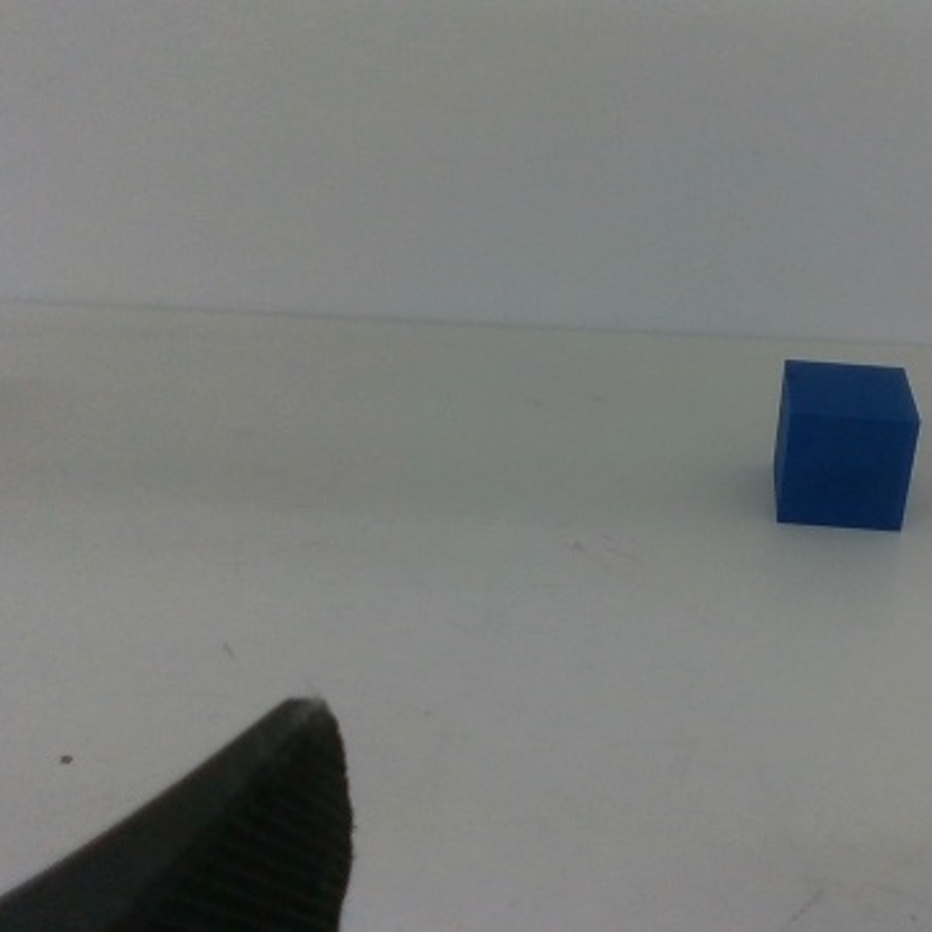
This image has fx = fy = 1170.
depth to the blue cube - 445 mm.
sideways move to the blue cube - Right: 71 mm.
